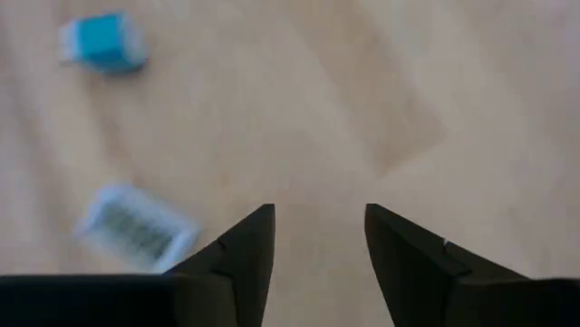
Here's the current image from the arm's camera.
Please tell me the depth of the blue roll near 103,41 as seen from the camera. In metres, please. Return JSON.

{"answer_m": 0.177}

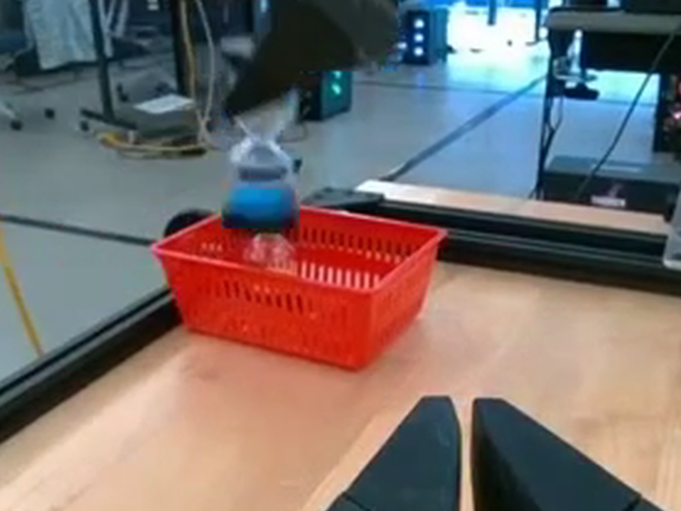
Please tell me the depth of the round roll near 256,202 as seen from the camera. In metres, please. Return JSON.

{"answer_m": 0.507}

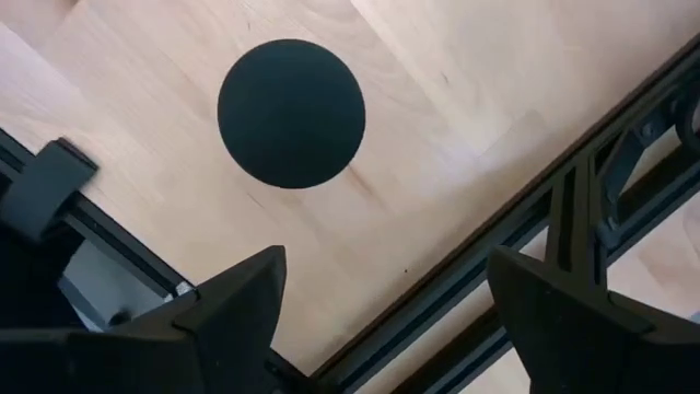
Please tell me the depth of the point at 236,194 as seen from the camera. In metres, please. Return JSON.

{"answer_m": 0.215}

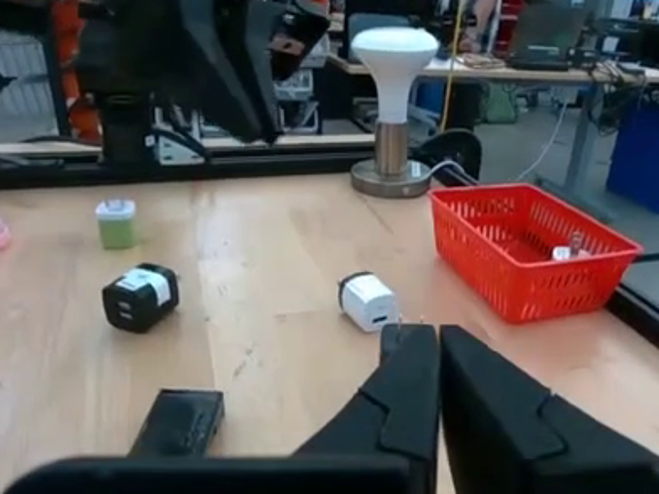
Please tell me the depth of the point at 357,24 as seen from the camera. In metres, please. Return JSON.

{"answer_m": 2.127}

